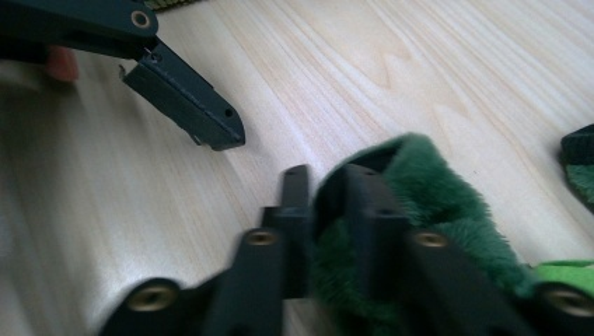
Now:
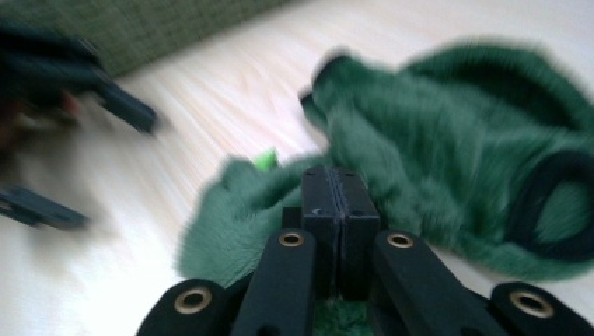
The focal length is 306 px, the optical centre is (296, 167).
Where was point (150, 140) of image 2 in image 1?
[215, 161]
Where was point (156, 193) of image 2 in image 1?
hidden
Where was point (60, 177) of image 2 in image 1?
[34, 208]
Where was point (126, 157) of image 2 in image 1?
[168, 191]
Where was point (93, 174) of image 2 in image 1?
[100, 217]
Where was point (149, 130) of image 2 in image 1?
[216, 143]
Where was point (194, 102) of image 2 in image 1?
[296, 92]
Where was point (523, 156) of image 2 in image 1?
out of view
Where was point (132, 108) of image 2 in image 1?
[197, 103]
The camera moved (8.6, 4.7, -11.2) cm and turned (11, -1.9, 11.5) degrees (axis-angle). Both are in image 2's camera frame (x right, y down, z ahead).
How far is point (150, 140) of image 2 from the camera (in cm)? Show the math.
In image 1: (215, 161)
Lens distortion: small
With the camera's turn undone = (215, 161) rotated by (-11, 1.9, -11.5) degrees = (231, 235)
Parallax in y = 235 − 140 = 95 px
Pixels from centre = 235 − 167 = 68 px
Depth = (focal length × move down − pixels from centre × move ahead) ÷ parallax = (306 × 4.7 − 68 × (-11.2)) ÷ 95 = (1438.2 − (-761.6)) ÷ 95 = 2199.8 ÷ 95 = 23.2 cm
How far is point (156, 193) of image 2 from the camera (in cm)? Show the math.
In image 1: hidden, so can't triangulate
Depth by eye ≈ 20.2 cm
